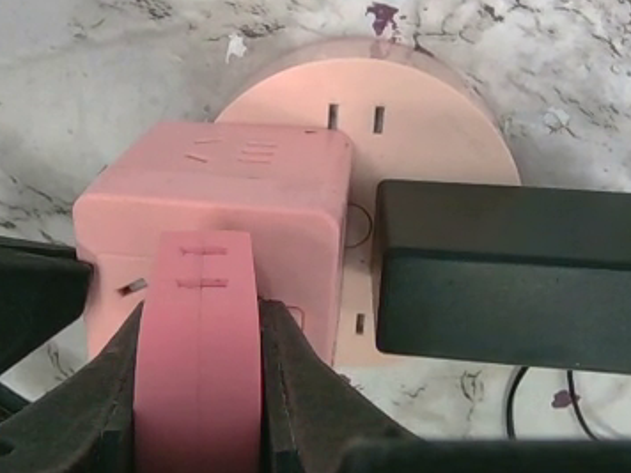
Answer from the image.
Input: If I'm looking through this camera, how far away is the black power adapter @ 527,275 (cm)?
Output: around 16.1cm
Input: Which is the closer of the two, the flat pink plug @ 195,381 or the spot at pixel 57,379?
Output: the flat pink plug @ 195,381
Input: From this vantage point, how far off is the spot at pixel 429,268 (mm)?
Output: around 164mm
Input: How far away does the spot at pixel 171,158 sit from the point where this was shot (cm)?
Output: around 16.8cm
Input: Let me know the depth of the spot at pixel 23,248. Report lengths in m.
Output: around 0.148m
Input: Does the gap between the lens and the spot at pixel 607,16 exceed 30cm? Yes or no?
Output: no
